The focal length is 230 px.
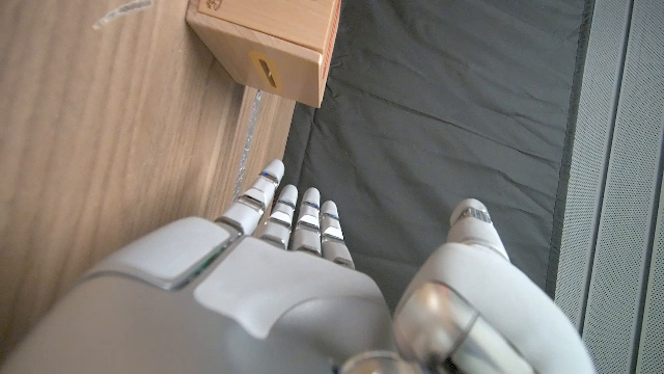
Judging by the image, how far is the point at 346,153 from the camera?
0.604m

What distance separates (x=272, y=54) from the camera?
16.0 centimetres

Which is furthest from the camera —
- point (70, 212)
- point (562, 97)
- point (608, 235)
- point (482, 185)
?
point (608, 235)

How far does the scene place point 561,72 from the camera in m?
0.729

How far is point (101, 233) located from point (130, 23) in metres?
0.100

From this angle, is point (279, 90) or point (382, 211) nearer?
point (279, 90)

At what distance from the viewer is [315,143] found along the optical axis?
1.944 feet

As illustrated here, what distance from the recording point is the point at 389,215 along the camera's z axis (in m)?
0.614

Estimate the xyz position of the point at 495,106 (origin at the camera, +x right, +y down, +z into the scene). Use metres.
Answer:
(0.473, -0.243, 0.684)

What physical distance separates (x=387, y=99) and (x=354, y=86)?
96 millimetres

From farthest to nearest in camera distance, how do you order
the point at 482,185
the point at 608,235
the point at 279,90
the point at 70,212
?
the point at 608,235
the point at 482,185
the point at 279,90
the point at 70,212

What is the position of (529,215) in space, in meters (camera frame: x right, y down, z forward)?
(0.571, 0.055, 0.680)

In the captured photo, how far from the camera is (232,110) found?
24.2 centimetres

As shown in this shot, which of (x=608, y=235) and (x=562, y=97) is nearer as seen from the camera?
(x=562, y=97)

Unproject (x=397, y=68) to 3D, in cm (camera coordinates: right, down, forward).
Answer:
(17.1, -32.5, 63.9)

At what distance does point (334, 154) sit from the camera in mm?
599

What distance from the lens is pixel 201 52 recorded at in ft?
0.564

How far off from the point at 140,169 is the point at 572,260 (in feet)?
5.980

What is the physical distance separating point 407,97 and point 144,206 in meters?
0.639

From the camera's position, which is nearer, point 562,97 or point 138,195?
point 138,195

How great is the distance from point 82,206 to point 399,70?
69.0 cm

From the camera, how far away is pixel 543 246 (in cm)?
68.2

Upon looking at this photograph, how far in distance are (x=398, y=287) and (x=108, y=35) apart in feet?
2.106
